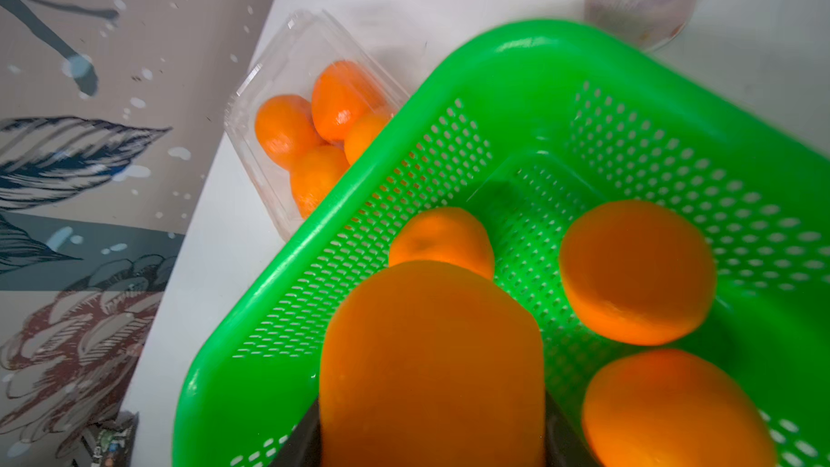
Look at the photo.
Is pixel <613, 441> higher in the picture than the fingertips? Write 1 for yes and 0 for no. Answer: 0.
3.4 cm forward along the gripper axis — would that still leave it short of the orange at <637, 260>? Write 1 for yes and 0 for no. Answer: 1
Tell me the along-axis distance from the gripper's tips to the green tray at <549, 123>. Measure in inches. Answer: The approach depth from the fingertips to the green tray at <549, 123> is about 6.2 in.
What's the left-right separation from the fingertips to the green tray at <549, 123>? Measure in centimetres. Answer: The lateral offset of the green tray at <549, 123> from the gripper fingertips is 8.0 cm right.
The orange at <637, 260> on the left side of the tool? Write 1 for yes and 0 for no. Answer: 0
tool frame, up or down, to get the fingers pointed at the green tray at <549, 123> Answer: In the tool frame, pointing straight at the green tray at <549, 123> requires the gripper to move up.
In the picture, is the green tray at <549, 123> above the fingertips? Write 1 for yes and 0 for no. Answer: 1.
